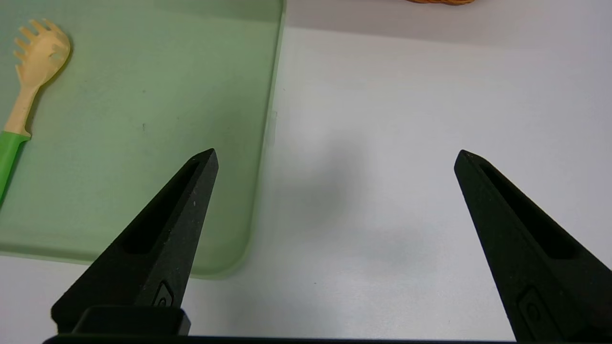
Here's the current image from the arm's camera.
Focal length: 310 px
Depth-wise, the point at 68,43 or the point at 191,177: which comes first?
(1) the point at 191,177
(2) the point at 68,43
1

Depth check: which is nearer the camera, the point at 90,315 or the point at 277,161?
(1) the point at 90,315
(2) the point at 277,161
1

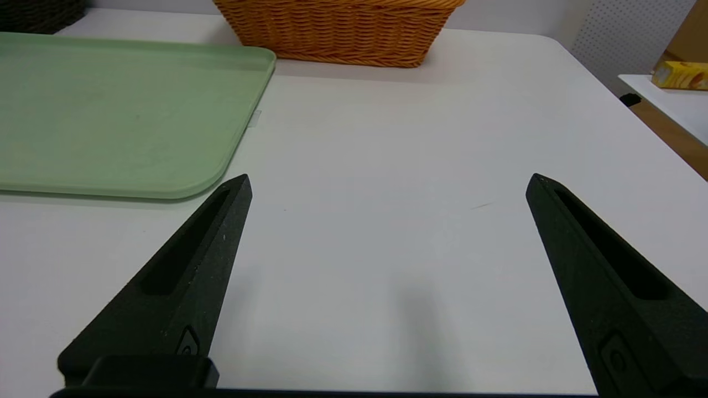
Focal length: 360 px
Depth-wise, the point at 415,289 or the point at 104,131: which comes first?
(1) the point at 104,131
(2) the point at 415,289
2

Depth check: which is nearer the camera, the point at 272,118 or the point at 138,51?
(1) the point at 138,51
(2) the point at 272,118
2

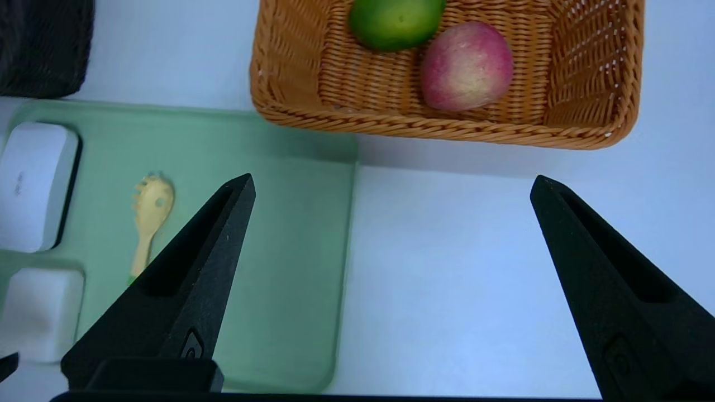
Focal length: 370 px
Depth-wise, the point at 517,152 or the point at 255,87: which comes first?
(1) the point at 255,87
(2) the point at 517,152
1

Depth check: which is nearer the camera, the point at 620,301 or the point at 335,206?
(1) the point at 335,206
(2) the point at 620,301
2

